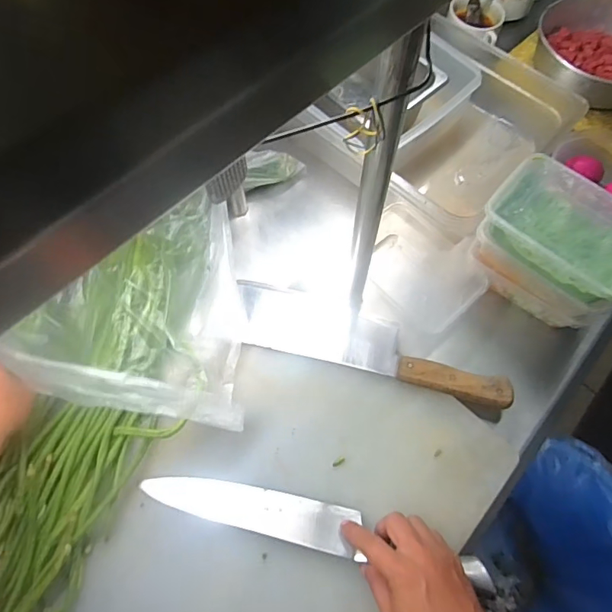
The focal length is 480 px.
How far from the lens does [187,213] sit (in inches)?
25.30

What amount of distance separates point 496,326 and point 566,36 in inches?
23.04

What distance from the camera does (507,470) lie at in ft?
1.785

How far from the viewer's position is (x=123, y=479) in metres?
0.532

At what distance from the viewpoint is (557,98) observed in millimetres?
687

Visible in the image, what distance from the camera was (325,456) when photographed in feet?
1.817

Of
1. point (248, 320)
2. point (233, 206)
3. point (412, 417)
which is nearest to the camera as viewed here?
point (412, 417)

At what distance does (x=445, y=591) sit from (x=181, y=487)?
30.1 cm

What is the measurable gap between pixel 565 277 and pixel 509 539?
975mm

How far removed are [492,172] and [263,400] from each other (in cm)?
48.7

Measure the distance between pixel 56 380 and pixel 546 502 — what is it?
3.284ft

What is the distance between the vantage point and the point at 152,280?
599 millimetres

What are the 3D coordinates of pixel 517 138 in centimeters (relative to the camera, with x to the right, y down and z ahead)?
(34.6, -27.5, 75.1)

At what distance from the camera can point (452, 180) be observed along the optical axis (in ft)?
2.373

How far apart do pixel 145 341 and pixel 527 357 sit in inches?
18.92

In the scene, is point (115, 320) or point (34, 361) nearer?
point (34, 361)

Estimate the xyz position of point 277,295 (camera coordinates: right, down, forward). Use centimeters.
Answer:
(-3.6, -1.5, 63.9)

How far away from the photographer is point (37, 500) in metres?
0.514

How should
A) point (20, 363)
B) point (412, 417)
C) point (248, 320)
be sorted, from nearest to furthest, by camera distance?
1. point (20, 363)
2. point (412, 417)
3. point (248, 320)

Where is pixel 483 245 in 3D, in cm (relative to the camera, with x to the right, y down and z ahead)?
(21.9, -7.5, 57.5)

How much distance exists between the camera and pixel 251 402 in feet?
1.876

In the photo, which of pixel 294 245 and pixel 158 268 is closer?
pixel 158 268

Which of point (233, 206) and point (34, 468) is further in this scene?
point (233, 206)
